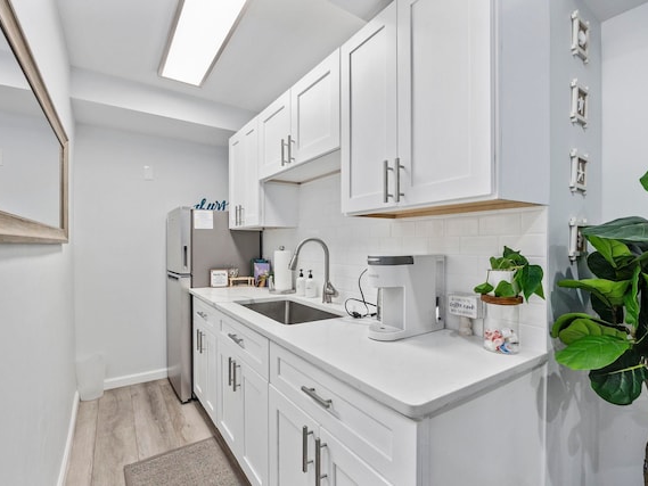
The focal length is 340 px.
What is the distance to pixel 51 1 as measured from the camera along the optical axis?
5.24 feet

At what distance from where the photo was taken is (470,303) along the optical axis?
137cm

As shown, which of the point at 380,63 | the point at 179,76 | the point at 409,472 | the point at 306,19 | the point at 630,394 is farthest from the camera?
the point at 179,76

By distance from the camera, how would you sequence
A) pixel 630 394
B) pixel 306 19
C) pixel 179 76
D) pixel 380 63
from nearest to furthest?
pixel 630 394 < pixel 380 63 < pixel 306 19 < pixel 179 76

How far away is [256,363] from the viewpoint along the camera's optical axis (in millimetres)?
1587

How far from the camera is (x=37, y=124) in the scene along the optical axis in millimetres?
1192

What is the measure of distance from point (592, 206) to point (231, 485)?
7.11 ft

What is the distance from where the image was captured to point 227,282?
286cm

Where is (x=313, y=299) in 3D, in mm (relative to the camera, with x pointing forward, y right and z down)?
(2286, -73, 384)

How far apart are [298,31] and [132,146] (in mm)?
1949

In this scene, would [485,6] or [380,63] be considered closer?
[485,6]

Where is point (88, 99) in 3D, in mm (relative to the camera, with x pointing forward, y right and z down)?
(2370, -1691, -1028)

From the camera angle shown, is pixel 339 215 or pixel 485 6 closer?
pixel 485 6

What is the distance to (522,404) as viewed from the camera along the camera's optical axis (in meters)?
1.13

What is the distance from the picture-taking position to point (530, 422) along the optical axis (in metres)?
1.16

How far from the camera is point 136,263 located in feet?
10.0

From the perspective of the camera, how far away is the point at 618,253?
1082 millimetres

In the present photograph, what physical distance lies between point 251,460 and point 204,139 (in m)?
2.72

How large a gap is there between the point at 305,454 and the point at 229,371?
86cm

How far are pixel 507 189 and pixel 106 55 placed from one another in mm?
2550

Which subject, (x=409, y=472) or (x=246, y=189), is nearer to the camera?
(x=409, y=472)

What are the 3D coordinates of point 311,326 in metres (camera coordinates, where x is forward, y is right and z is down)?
(1.56, -0.06, 0.38)

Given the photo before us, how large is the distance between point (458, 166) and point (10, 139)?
52.9 inches
